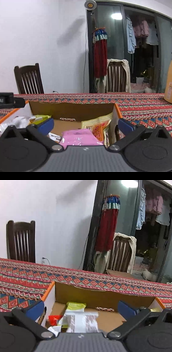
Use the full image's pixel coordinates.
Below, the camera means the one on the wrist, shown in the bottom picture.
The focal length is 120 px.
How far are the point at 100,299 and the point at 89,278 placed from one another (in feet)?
0.680

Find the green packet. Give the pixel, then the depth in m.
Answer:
(76, 306), 0.295 m

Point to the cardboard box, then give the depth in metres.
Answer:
(103, 297), 0.317 metres

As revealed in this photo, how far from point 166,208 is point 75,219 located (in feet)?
7.754

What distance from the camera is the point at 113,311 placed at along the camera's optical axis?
331 millimetres

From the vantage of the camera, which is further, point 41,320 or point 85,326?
point 41,320

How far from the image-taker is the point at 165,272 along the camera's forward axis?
2149 millimetres

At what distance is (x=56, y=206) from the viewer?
1.583 metres

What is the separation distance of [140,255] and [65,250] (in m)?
2.710

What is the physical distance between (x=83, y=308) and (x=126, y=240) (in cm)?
143.1

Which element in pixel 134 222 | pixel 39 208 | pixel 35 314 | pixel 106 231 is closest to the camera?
pixel 35 314

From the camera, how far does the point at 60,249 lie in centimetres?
181.5

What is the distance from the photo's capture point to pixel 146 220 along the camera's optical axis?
109.86 inches

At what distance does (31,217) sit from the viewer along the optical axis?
93.3cm

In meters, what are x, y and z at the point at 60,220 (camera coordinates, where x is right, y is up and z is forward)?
(-0.389, 0.696, 1.663)

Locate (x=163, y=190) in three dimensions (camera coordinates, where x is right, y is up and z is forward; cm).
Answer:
(176.6, 173.3, 175.1)

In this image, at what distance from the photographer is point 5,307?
245 mm

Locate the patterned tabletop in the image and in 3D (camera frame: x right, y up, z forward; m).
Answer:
(5, 280), at (-0.309, -0.053, 0.366)

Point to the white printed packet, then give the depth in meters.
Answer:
(83,321), 0.173 meters

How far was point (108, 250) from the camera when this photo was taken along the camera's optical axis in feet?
4.787
